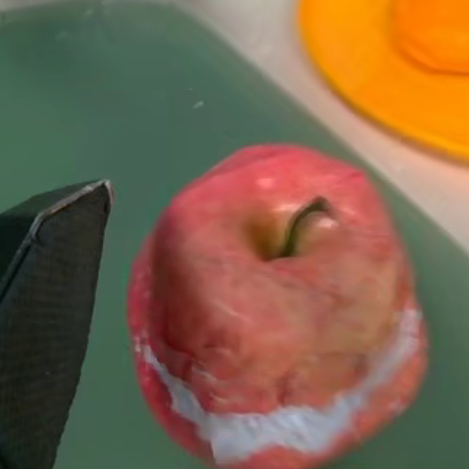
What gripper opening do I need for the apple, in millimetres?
69
